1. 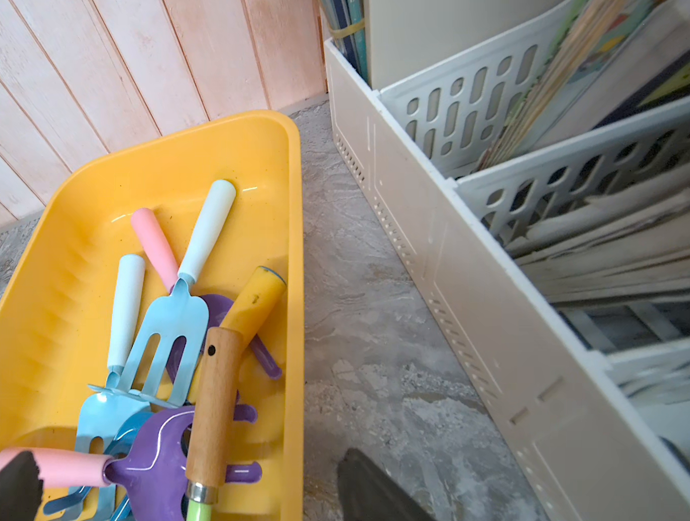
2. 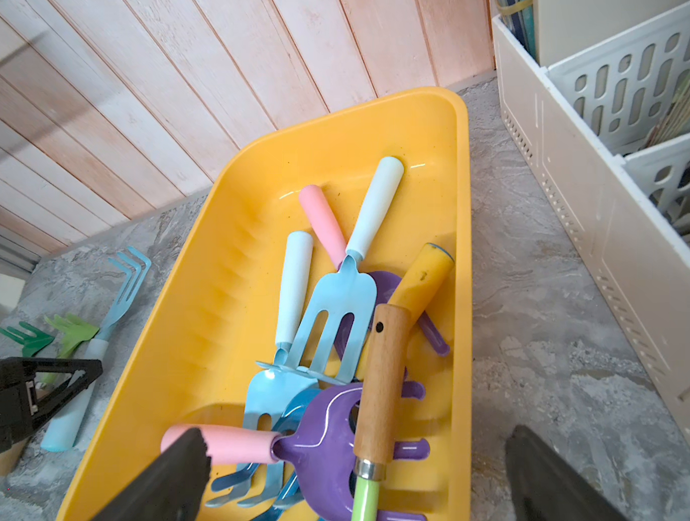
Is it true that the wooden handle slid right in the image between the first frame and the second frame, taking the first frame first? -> Yes
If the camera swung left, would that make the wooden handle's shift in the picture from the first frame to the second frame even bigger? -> Yes
